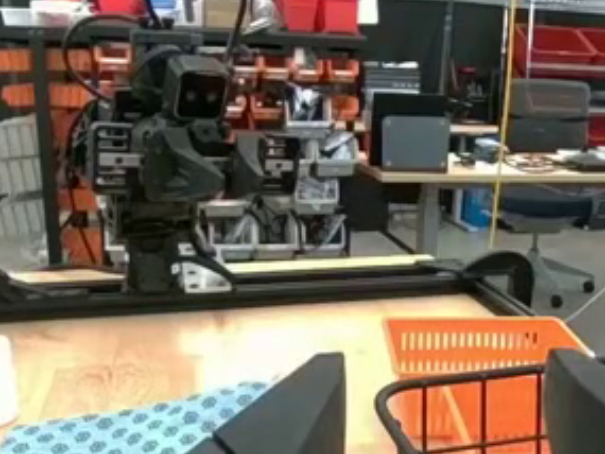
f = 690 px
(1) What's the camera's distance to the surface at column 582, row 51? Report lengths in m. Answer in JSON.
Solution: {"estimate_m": 4.53}
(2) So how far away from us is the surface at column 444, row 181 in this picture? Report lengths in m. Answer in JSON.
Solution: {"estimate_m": 2.25}
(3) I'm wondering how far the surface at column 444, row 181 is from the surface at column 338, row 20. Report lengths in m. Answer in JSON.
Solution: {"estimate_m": 0.64}
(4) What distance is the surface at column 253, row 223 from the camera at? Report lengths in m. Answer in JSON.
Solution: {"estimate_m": 2.42}
